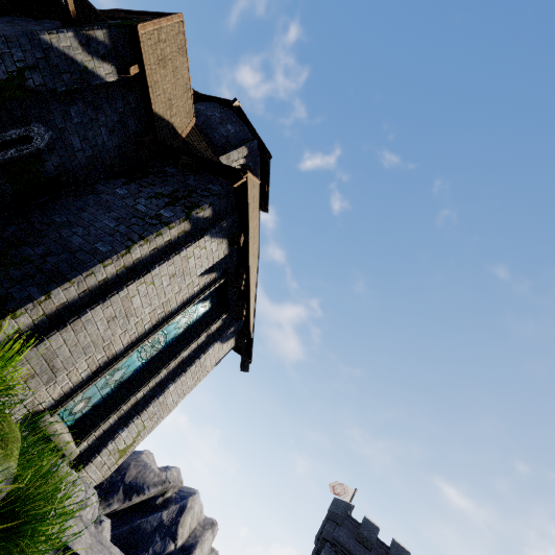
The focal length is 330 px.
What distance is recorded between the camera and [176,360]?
892cm

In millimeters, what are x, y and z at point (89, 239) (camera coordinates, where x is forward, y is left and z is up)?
(6093, 3602, 731)

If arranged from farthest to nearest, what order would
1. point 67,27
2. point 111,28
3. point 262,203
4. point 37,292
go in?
point 262,203
point 111,28
point 67,27
point 37,292

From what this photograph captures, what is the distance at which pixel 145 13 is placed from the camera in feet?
32.0

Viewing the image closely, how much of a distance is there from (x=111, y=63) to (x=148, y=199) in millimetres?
3052

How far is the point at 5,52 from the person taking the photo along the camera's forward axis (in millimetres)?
5372

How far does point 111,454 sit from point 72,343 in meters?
3.83

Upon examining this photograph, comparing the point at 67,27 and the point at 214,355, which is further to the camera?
the point at 214,355

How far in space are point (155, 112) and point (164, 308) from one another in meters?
4.95

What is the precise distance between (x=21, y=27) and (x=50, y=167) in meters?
2.93

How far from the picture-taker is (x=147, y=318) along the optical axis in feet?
23.8

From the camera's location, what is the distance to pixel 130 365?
7.72 meters

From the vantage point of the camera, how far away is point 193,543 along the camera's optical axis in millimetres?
9829

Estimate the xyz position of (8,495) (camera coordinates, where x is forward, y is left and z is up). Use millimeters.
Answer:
(3466, 2861, -2297)

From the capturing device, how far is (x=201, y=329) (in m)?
9.35

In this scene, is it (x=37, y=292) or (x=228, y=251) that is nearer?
(x=37, y=292)

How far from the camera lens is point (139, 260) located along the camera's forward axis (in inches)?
248

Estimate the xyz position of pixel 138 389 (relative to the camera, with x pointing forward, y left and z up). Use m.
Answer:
(7.94, 3.38, -2.68)

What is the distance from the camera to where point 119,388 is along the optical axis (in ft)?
25.3

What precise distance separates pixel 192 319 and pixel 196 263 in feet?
7.11

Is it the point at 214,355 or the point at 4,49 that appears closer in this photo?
the point at 4,49

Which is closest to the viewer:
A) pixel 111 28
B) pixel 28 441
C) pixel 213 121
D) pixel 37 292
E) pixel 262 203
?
pixel 28 441

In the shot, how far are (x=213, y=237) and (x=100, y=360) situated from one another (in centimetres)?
349
